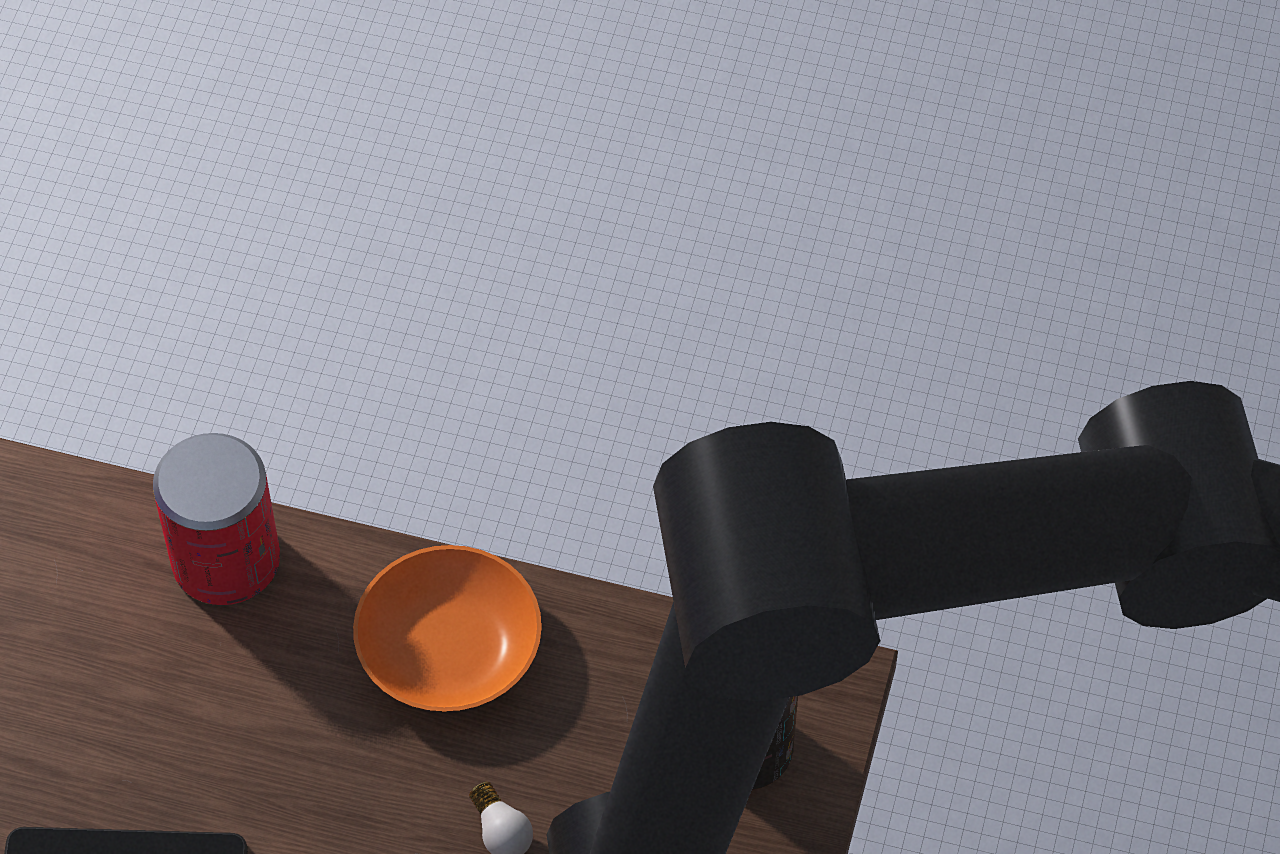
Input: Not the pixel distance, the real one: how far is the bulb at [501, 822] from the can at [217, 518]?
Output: Around 0.9 feet.
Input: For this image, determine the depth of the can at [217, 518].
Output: Around 7.2 feet.
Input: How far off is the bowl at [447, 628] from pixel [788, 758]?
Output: Around 0.8 feet.
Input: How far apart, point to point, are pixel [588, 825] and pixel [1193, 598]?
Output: Around 1.3 feet.
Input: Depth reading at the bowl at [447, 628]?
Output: Around 7.5 feet.
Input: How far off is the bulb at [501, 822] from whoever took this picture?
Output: Around 7.1 feet.
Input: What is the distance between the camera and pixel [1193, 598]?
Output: Around 6.4 feet.
